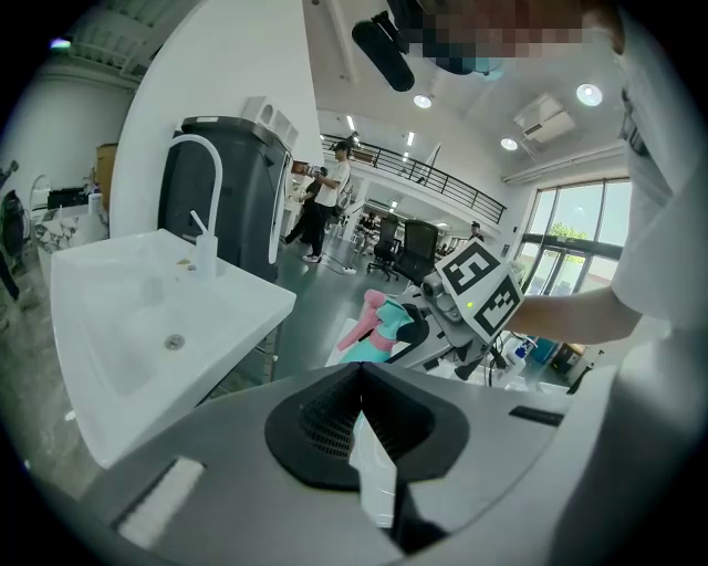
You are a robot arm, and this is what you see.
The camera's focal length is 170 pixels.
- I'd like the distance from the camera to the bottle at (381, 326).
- Somewhere near 0.182 m.
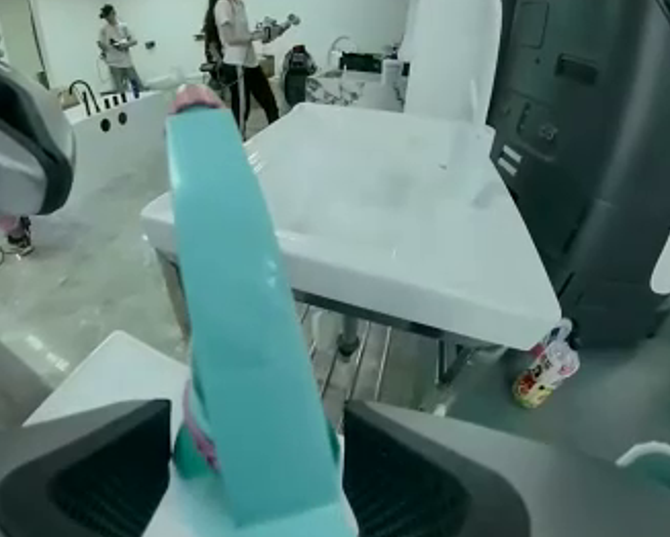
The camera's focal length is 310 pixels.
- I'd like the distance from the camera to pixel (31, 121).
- Somewhere near 0.079 m.
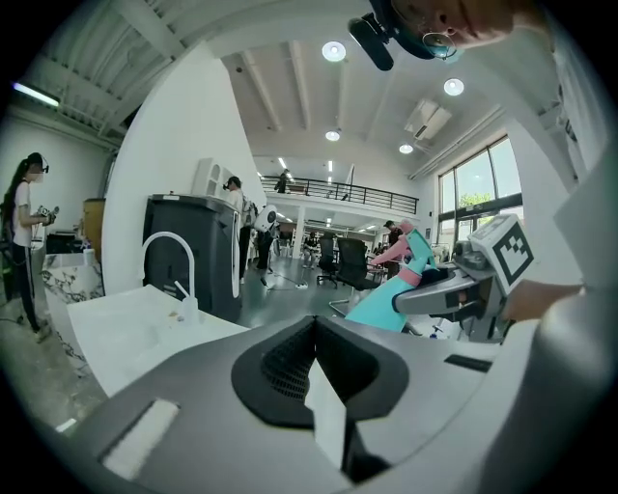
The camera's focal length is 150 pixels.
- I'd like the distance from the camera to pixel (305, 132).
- Somewhere near 5.384 m.
